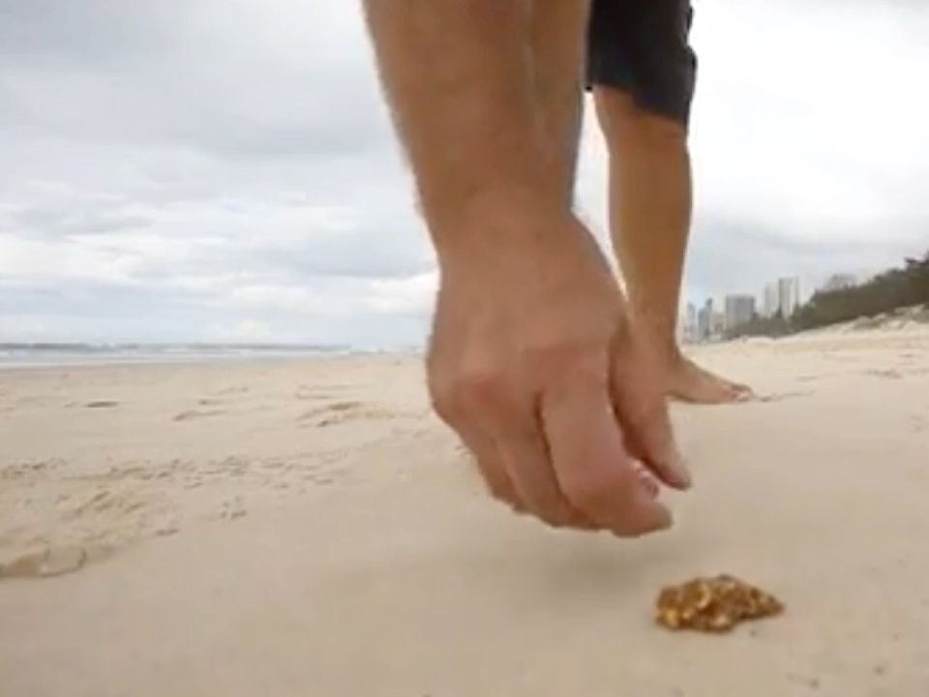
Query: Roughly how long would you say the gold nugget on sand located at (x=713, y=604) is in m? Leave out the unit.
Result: 0.06
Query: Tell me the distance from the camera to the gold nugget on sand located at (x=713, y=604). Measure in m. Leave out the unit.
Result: 0.68
